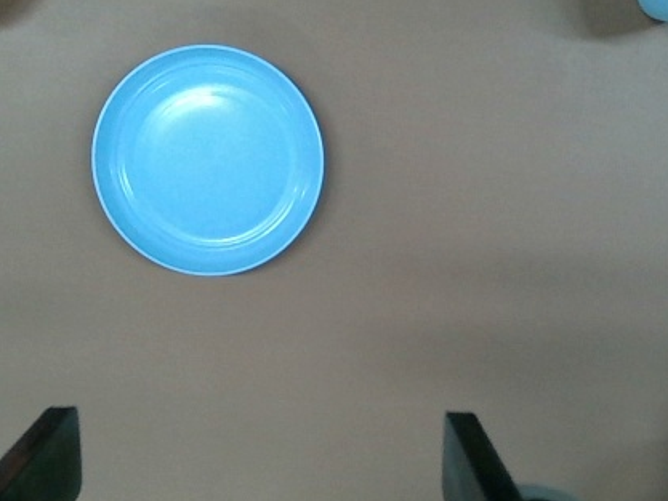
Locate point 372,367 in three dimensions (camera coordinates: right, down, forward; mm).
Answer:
(35, 108, 591)

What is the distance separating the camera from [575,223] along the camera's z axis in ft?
1.874

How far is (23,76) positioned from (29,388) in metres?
0.288

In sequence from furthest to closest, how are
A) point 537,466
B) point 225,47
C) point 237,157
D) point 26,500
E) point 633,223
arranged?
point 537,466, point 633,223, point 237,157, point 225,47, point 26,500

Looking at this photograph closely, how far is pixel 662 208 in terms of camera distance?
572mm

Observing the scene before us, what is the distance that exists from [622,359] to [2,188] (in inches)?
23.33

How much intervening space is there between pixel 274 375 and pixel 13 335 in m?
0.245

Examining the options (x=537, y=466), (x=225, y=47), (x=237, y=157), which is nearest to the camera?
(x=225, y=47)

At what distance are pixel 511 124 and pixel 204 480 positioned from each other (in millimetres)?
441

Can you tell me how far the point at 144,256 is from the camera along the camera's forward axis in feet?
1.830

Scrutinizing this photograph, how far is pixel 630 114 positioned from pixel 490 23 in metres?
0.150

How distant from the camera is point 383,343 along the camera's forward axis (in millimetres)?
586

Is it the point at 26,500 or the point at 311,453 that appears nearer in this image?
the point at 26,500

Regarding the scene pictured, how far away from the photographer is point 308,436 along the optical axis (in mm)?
602

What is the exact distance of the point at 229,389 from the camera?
1.932ft

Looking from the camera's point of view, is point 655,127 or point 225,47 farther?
point 655,127

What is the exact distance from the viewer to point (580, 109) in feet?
1.802

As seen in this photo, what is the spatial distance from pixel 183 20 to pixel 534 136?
0.325 meters

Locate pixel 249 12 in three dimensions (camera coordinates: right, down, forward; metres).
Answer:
(-0.073, -0.206, 0.518)

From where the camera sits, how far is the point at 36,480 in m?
0.127

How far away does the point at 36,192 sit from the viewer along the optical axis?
0.541 metres

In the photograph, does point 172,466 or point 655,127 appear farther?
point 172,466

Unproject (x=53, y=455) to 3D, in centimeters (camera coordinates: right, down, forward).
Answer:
(-6.1, 4.5, 13.6)
